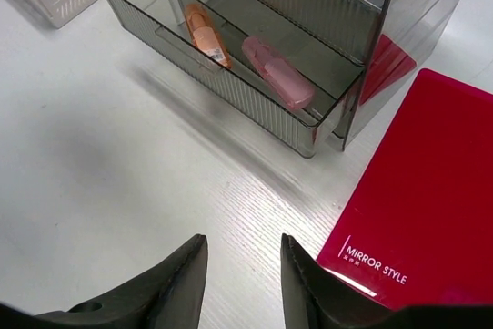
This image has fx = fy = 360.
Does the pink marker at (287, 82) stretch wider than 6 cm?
Nope.

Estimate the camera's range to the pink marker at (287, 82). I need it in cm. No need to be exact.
30

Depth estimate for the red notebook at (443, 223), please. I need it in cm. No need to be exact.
31

